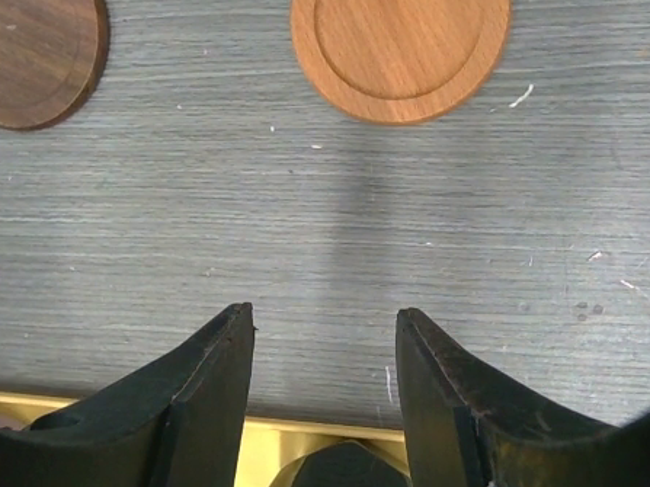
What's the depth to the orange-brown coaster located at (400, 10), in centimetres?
23.4 centimetres
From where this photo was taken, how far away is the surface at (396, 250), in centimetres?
25.0 centimetres
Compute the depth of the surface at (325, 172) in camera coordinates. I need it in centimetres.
25.2 centimetres
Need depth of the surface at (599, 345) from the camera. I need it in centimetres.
23.8 centimetres
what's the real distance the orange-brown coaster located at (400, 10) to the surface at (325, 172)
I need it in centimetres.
7.3 centimetres
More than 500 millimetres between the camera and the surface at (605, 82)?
No
